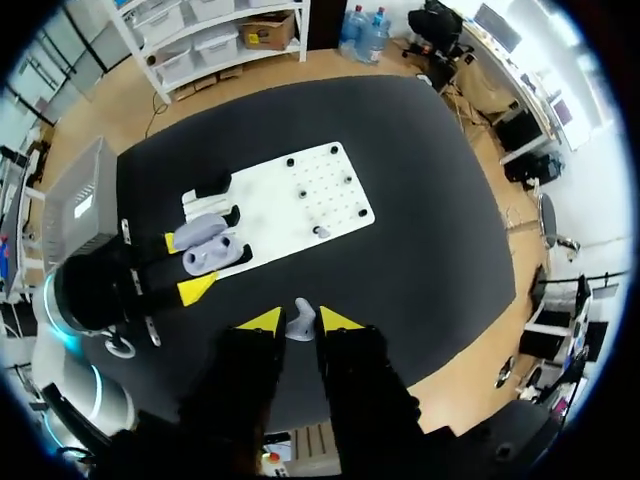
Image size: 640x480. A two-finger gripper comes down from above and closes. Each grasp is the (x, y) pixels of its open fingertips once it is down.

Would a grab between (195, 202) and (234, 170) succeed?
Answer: Yes

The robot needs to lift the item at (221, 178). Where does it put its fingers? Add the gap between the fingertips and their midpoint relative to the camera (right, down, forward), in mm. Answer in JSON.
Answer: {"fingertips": [[212, 176], [227, 202]], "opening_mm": 57, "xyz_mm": [-143, -72, 318]}

